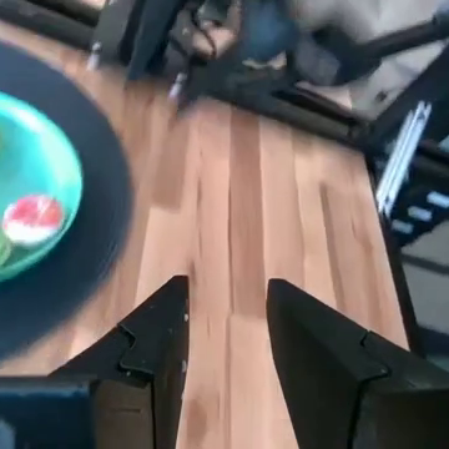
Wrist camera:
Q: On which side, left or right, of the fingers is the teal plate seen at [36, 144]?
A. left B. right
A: A
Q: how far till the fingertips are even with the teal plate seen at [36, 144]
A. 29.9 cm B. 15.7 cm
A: A
